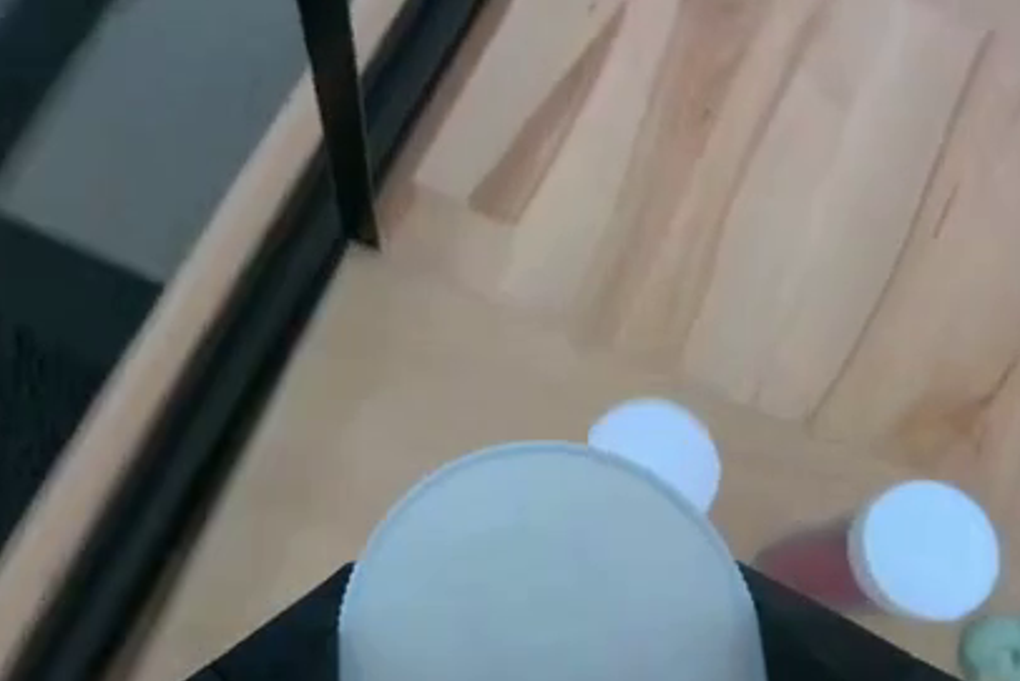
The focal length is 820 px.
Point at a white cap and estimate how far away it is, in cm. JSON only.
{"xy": [925, 541], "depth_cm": 15.2}
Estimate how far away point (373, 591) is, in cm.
8.4
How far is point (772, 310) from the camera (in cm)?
27.9
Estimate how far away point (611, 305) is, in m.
0.278
